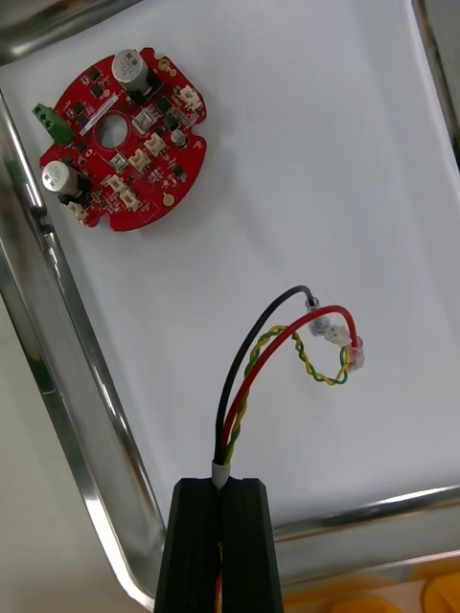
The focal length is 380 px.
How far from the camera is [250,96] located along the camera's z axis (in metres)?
0.193

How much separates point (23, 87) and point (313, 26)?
158 millimetres

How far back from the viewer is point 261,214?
0.200 metres

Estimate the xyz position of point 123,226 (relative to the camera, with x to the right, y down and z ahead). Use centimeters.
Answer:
(-5.1, -4.1, 19.5)

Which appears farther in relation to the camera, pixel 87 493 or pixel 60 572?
pixel 60 572

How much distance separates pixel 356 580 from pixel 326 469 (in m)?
0.053

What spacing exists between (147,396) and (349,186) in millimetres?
160

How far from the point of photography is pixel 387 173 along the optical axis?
0.189m

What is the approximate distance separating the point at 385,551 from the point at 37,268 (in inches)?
9.31

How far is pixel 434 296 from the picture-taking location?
0.635ft

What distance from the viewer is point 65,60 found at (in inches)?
7.96

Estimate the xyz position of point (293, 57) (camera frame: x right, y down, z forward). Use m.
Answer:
(0.036, -0.125, 0.188)

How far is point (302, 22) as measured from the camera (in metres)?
0.185

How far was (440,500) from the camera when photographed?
0.667ft

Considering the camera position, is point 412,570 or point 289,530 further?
point 289,530

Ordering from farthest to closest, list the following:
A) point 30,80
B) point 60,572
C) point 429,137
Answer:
point 60,572, point 30,80, point 429,137

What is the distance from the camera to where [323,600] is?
0.739 feet

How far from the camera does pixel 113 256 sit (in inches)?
8.39

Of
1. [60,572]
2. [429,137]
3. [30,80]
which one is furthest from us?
[60,572]

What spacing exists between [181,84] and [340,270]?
0.124 m

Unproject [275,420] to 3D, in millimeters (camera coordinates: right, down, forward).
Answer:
(30, 64, 213)
